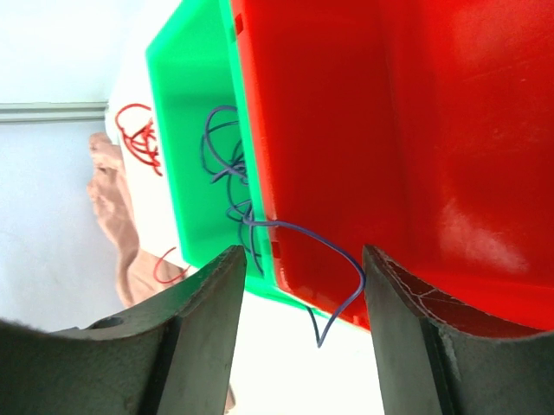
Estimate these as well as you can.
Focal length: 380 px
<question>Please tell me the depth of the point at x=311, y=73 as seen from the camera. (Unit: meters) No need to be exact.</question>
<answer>About 0.15 meters from the camera.</answer>
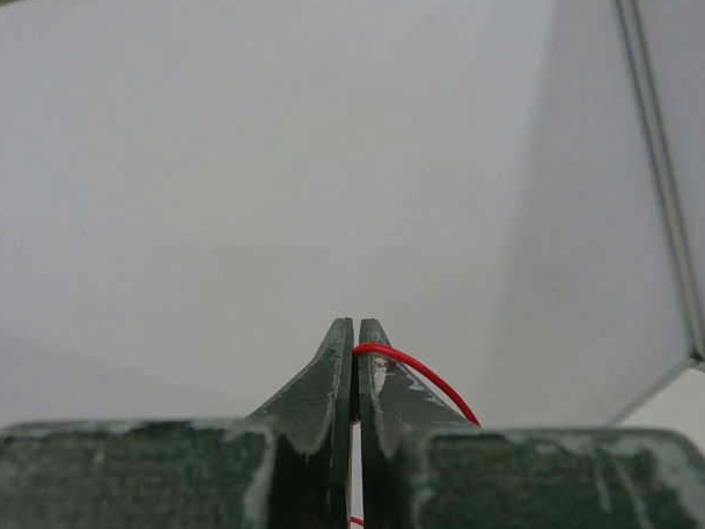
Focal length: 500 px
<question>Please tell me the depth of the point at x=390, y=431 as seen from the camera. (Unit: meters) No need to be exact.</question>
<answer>About 0.07 meters from the camera.</answer>
